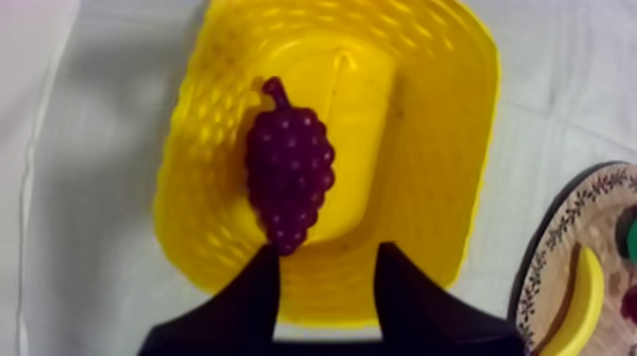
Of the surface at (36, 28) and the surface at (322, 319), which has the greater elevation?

The surface at (322, 319)

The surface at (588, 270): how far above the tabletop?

27mm

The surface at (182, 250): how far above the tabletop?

109mm

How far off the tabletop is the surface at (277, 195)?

45mm

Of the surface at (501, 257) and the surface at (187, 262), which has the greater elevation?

The surface at (187, 262)

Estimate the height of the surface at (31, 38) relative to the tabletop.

28mm

